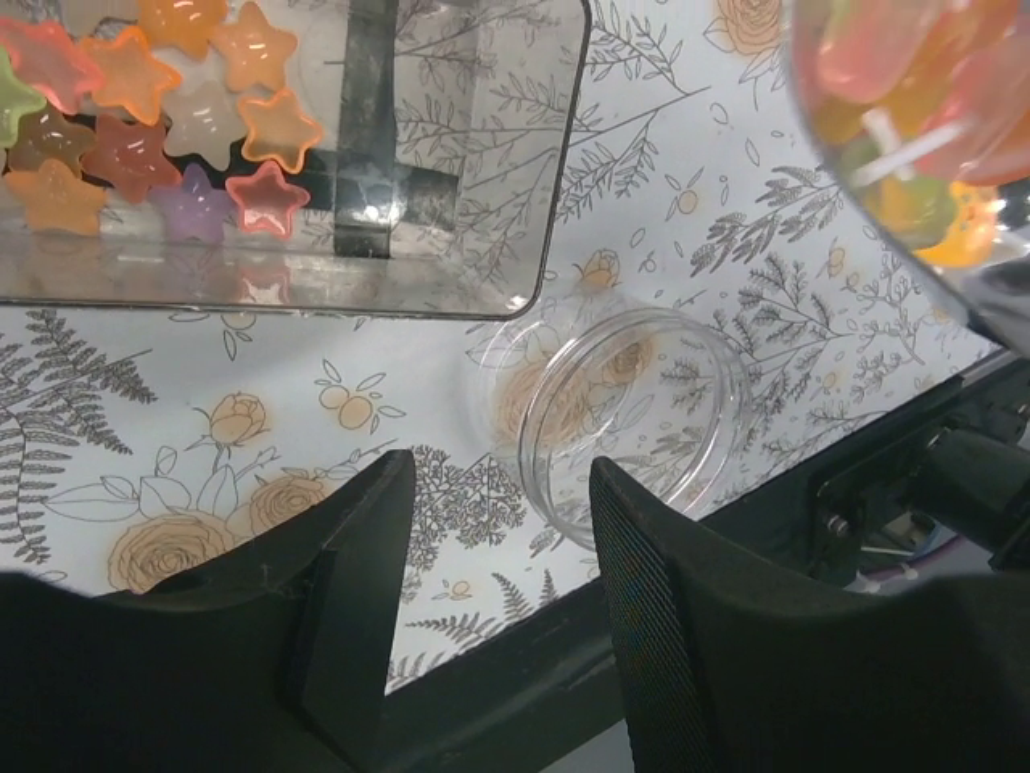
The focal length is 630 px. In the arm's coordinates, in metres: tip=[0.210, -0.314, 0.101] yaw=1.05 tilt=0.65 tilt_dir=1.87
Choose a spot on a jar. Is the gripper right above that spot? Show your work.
Jar: pixel (599, 374)
Going straight down, the gripper lands at: (385, 354)
Error right in the picture ≈ 0.089 m
Error up in the picture ≈ -0.021 m
Picture right, in the arm's axes = (cos(yaw), sin(yaw)) = (cos(1.05), sin(1.05)) = (0.498, 0.867)
Picture up, in the arm's axes = (-sin(yaw), cos(yaw)) = (-0.867, 0.498)
Move = error right × picture right + error up × picture up = 0.089 × (0.498, 0.867) + (-0.021) × (-0.867, 0.498) = (0.063, 0.067) m
Goal = tip + move = (0.210, -0.314) + (0.063, 0.067) = (0.273, -0.247) m
Distance to move = √(0.063² + 0.067²) = 0.092 m
Lined up (within 0.02 m)? 0.092 ≥ 0.02, so no
